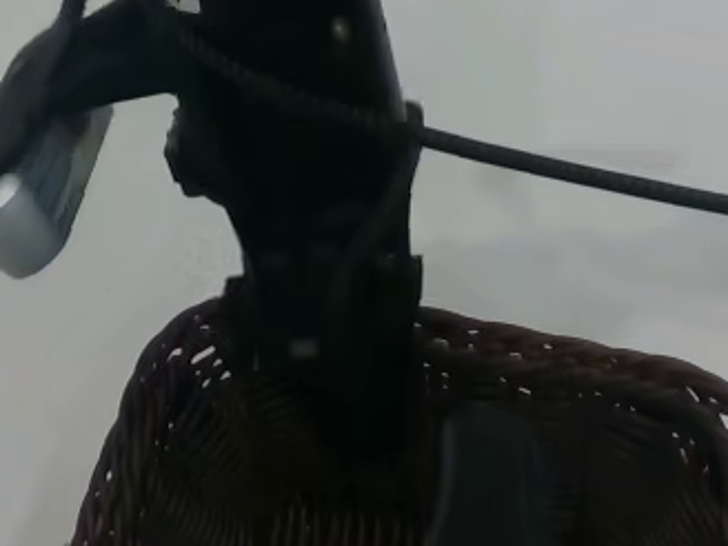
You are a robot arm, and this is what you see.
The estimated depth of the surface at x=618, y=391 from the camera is 45.5 centimetres.
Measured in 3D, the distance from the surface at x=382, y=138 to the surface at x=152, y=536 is 17.3 centimetres.
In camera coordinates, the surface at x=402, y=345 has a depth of 47.5 centimetres.
